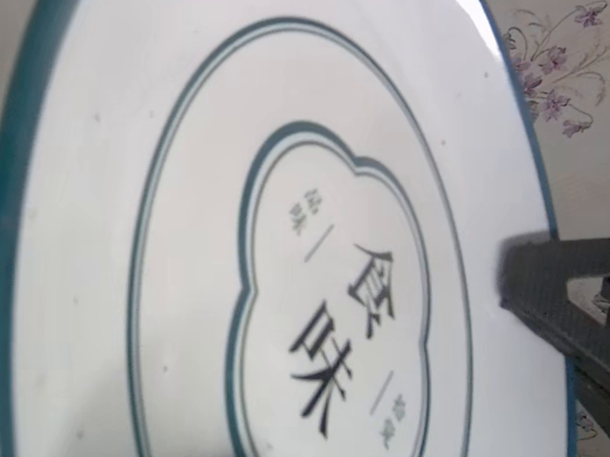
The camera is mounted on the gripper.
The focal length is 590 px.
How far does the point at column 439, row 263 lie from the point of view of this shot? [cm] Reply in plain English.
About 17.9 cm from the camera.
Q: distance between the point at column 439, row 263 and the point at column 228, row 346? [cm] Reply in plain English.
It comes to 8.7 cm.
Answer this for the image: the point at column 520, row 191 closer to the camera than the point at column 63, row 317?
no
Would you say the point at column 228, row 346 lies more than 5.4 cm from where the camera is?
yes
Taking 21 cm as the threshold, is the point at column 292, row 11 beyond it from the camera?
no
